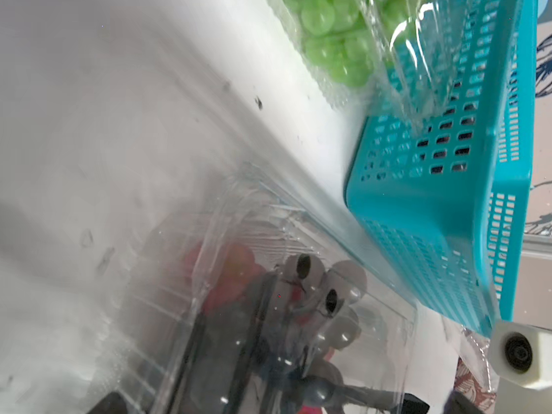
Q1. Starting from the current fingertip position, how should the arm move in the gripper frame to reach the teal perforated basket at pixel x=438, y=183? (in cm) Round it. Don't use digits.
A1. nine centimetres right, one centimetre up, twelve centimetres forward

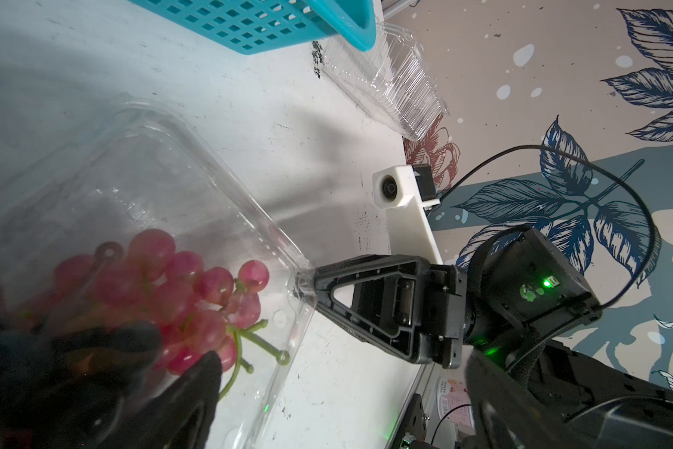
Q2. Starting from the current fingertip position, how should the arm move in the gripper frame to reach the teal perforated basket at pixel x=251, y=25? (in cm) Round it. Don't use digits.
A2. six centimetres left, twelve centimetres up, fourteen centimetres forward

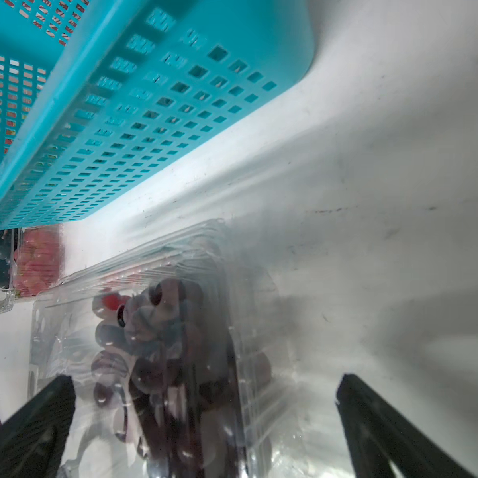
Q3. Starting from the current fingertip position, how should the arm move in the gripper frame to reach the teal basket at pixel x=108, y=85? (in cm) Round it. Don't use digits.
A3. four centimetres left, nine centimetres up, five centimetres forward

